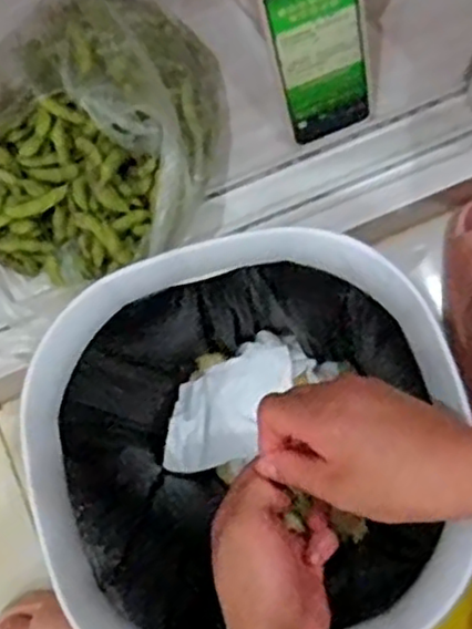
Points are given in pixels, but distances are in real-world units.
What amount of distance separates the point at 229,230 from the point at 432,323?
25.0 centimetres

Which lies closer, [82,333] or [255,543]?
[255,543]

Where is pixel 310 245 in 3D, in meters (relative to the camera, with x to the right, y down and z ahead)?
(0.049, -0.044, 0.480)

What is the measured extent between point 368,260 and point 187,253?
0.388 feet

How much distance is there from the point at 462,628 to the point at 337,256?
0.411m

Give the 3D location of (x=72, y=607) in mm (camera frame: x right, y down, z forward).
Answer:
(-97, 176, 454)

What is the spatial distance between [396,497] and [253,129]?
406 millimetres

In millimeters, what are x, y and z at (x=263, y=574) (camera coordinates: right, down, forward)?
(15, 135, 389)

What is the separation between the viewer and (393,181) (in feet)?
2.158

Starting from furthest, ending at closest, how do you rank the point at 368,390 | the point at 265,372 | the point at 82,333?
the point at 265,372 > the point at 82,333 > the point at 368,390

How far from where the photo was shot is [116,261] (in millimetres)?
636

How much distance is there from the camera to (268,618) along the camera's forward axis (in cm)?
38.0

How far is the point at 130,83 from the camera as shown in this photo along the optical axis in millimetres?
619

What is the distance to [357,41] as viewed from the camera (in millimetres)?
589

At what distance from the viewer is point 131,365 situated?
0.576 m

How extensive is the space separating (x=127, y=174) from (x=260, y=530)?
354 millimetres

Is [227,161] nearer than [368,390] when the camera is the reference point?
No

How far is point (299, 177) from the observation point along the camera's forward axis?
665mm

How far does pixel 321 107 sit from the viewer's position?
637 mm

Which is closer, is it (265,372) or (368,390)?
(368,390)

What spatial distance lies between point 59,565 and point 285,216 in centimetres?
34.7

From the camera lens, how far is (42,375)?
475 mm

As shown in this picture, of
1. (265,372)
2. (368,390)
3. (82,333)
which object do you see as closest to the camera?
(368,390)
